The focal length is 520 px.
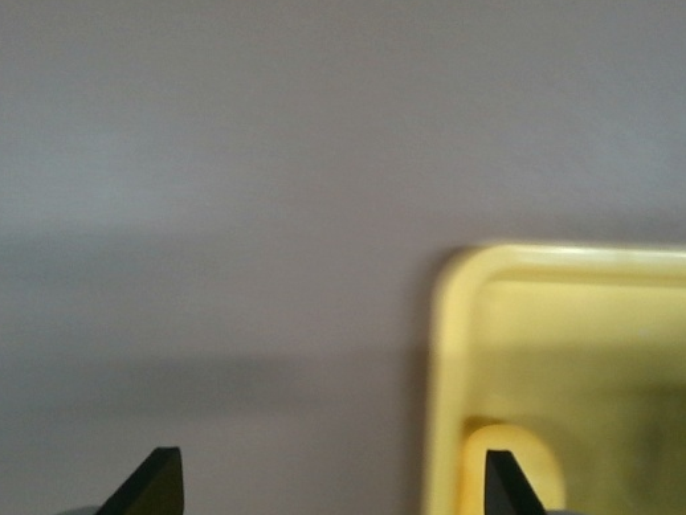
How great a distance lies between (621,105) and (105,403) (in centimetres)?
36.0

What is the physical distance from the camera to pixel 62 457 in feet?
1.090

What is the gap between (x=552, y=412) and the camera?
0.308 m

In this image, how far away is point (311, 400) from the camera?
0.317m

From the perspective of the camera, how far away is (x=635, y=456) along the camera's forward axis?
1.009ft

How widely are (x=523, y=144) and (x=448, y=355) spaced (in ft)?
0.422

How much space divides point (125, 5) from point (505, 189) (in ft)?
0.793

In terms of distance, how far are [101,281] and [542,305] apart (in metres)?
0.269

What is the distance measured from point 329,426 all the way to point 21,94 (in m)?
0.270

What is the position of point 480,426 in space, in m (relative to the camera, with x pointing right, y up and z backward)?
(0.085, -0.106, -0.310)

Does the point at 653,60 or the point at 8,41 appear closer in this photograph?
the point at 653,60

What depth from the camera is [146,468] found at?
134mm

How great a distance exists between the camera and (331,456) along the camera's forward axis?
0.319 m

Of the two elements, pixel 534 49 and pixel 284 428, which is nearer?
pixel 534 49

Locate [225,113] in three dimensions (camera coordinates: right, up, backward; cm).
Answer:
(-6.8, 8.3, -30.6)

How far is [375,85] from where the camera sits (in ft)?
0.977

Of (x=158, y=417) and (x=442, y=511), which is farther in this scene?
(x=158, y=417)

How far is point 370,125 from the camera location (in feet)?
0.984

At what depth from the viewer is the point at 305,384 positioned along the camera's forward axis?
31.6 centimetres

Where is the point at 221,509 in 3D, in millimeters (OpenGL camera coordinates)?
(-79, -164, -327)

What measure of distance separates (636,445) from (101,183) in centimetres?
36.7
